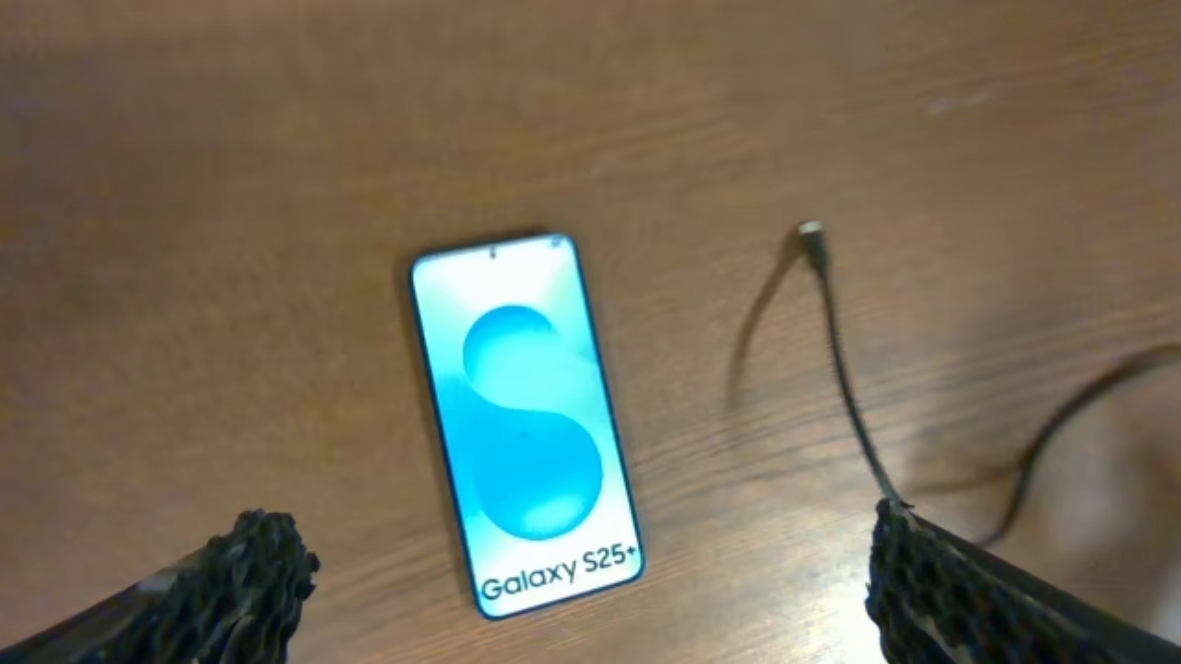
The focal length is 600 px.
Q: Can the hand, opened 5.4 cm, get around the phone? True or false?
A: False
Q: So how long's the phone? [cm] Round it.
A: 16 cm
